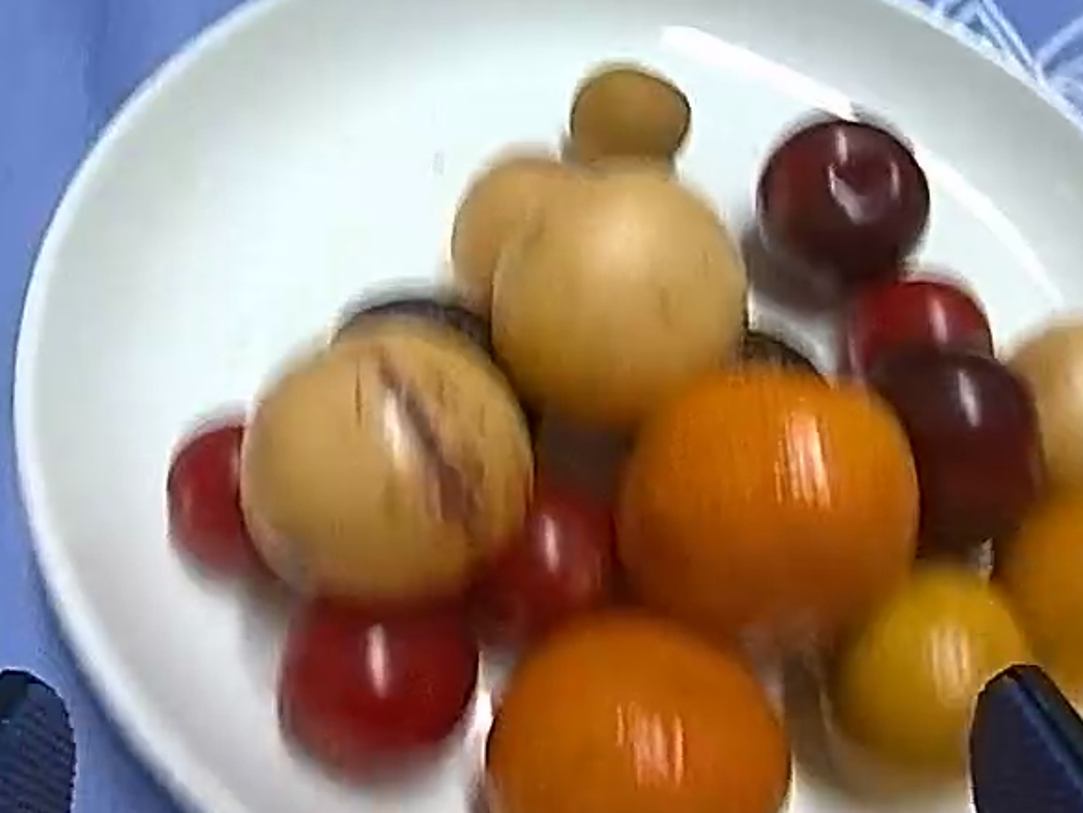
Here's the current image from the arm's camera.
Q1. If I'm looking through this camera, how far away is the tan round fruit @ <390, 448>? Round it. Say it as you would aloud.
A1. Six inches

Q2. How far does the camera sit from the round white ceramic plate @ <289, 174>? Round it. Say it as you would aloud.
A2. Ten inches

